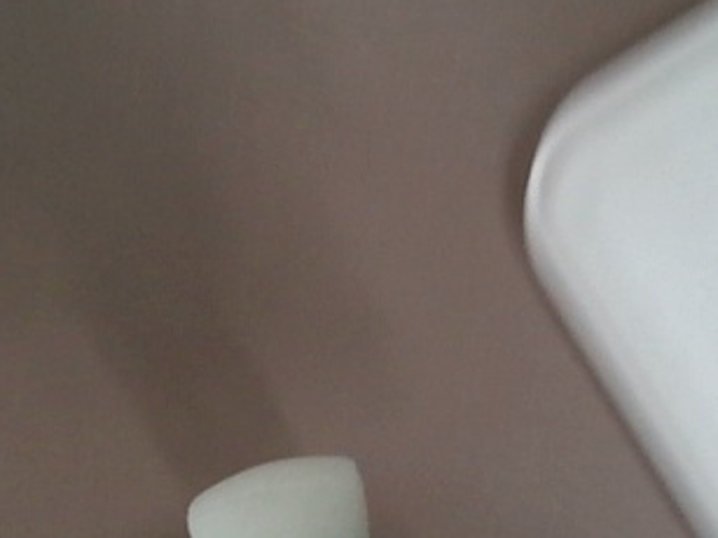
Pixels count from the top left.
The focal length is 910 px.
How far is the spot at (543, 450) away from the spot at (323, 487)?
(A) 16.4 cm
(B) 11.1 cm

(B)

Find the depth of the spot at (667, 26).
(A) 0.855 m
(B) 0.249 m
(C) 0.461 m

(B)

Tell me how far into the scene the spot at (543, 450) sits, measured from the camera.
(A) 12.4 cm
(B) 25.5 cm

(B)

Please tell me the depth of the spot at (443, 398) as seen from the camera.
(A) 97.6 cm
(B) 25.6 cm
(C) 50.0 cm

(B)

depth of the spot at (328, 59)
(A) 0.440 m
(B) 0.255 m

(B)

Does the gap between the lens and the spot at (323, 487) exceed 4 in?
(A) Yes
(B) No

(A)

